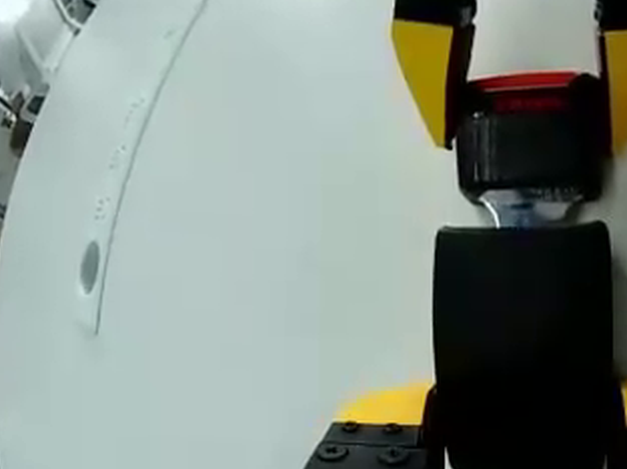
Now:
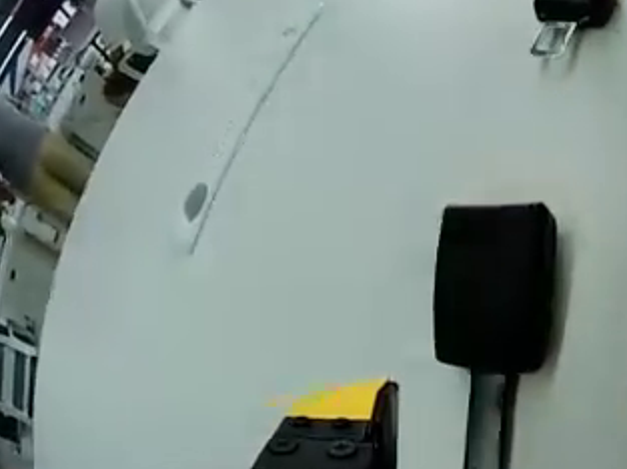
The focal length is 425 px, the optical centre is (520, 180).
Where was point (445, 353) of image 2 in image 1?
[465, 457]
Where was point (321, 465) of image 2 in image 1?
on the gripper
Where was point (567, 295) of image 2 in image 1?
[615, 339]
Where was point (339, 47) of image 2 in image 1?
[226, 39]
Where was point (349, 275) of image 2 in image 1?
[287, 356]
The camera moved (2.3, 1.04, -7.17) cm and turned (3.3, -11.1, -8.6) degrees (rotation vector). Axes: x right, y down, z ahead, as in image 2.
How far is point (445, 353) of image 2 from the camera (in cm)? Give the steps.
Same point in image 1: (465, 457)
Lens distortion: too large to triangulate
Estimated depth ≈ 16.9 cm
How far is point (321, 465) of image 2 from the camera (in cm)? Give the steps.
Same point in image 1: it moves with the camera, so can't triangulate
Estimated depth ≈ 6.3 cm
